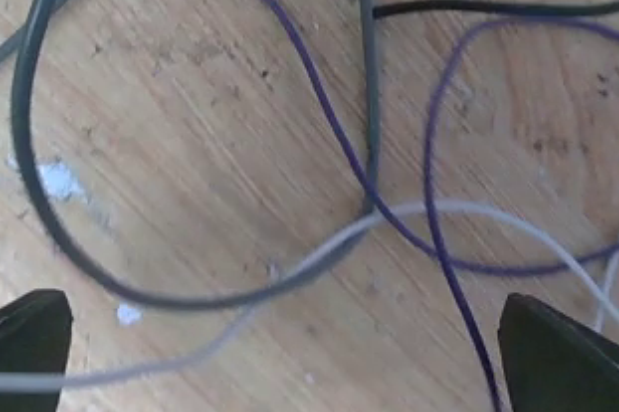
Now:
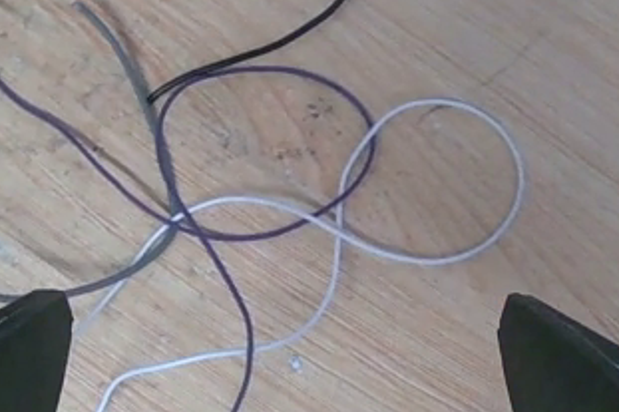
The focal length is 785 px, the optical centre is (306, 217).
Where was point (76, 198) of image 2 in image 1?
[221, 145]
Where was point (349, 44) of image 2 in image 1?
out of view
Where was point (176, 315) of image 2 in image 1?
[335, 347]
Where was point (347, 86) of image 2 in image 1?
out of view
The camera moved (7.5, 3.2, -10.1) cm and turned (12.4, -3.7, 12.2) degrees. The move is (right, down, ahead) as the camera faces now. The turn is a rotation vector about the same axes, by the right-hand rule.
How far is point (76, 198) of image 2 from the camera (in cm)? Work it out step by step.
Match in image 1: (221, 145)
Lens distortion: small
Corrected for the turn = (221, 145) rotated by (-12.4, 3.7, -12.2) degrees = (276, 329)
Parallax in x = 276 - 76 = 200 px
Pixels from centre = 276 - 306 = -30 px
Depth = (focal length * move right - pixels from centre * move ahead) / parallax = (785 * 7.5 - (-30) * (-10.1)) / 200 = (5887.5 - 303) / 200 = 5584.5 / 200 = 27.9 cm
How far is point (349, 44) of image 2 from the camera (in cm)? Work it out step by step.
Match in image 1: out of view, so can't triangulate
Estimated depth ~ 28.5 cm
